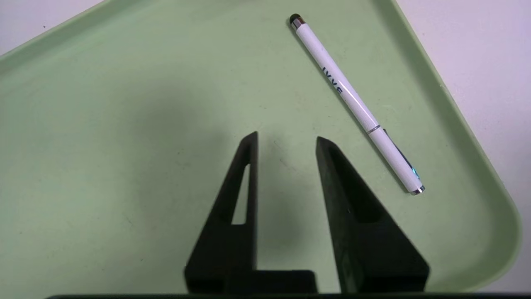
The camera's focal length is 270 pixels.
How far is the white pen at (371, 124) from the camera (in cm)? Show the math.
Physical size ≈ 13.7 cm
Endpoints: (292, 14), (420, 192)
Apparent size = √((420 − 292)² + (192 − 14)²) = 219 px
Depth = focal length × physical size ÷ apparent size = 270 × 13.7 ÷ 219 = 16.9 cm
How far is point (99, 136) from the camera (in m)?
0.19
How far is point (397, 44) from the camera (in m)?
0.17
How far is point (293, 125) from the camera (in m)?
0.18
